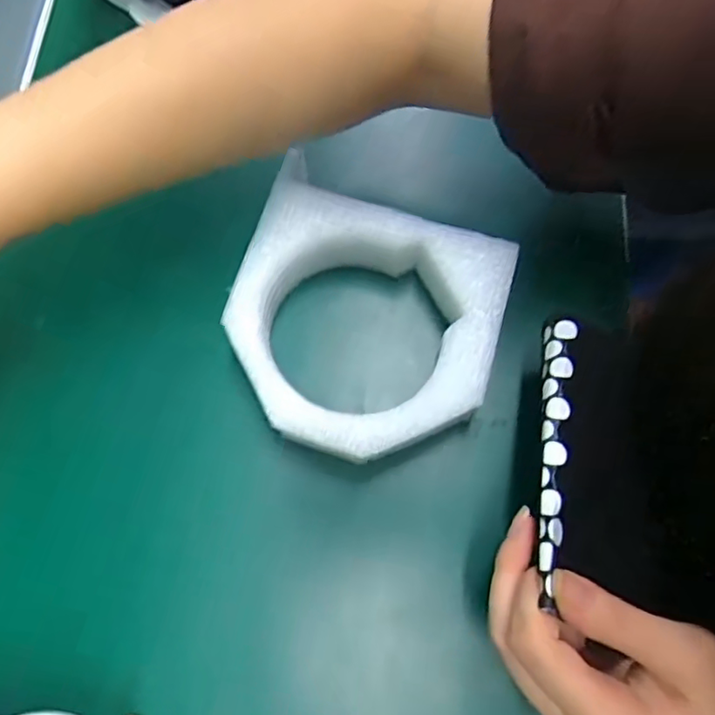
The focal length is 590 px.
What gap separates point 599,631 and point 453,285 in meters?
0.15

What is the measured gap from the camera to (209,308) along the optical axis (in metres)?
0.35

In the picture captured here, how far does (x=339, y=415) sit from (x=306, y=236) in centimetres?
8.6

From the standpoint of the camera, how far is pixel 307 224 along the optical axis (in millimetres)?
279

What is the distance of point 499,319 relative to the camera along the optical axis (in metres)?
0.27

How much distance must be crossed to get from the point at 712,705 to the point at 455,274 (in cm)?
18.6

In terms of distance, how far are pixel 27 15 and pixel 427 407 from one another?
35.5 centimetres

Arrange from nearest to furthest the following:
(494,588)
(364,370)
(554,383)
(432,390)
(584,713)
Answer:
(584,713)
(494,588)
(554,383)
(432,390)
(364,370)

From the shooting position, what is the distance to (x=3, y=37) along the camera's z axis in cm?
38.8

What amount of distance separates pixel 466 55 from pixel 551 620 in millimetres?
203

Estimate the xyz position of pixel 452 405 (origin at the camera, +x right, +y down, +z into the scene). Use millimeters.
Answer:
(41, 21, 257)

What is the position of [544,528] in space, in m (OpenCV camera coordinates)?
(0.065, 0.060, 0.206)

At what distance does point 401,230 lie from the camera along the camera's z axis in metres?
0.28

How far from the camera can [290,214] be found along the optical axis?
27.9 cm

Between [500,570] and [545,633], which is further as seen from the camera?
[500,570]

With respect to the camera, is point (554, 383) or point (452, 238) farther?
point (452, 238)

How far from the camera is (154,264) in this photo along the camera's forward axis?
0.33 meters

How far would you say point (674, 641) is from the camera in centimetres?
19.3

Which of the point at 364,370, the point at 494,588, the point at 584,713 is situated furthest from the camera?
the point at 364,370

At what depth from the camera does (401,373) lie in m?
0.32

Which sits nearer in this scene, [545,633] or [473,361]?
[545,633]

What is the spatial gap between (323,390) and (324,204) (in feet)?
0.32

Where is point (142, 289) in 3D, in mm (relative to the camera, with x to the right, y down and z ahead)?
(-123, -39, 339)
